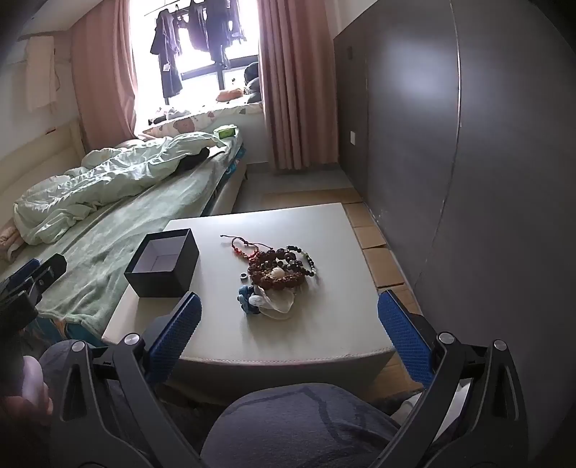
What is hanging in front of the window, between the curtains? Dark clothes
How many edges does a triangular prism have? Nine edges
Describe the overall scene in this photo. A pale table stands in a bedroom, holding a black open-topped container and a cluster of beaded strands. A bed with rumpled pale green bedding is on the left, and a large dark panelled surface is on the right. Pinkish curtains frame a bright window at the back.
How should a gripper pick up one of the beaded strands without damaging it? Pinch it gently and lift it slowly so that the string doesn't snag or snap.
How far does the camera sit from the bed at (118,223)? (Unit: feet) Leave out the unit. 1.8
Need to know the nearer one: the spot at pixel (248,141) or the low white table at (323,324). low white table at (323,324)
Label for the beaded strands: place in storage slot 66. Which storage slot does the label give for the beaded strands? The label says they should go in storage slot 66.
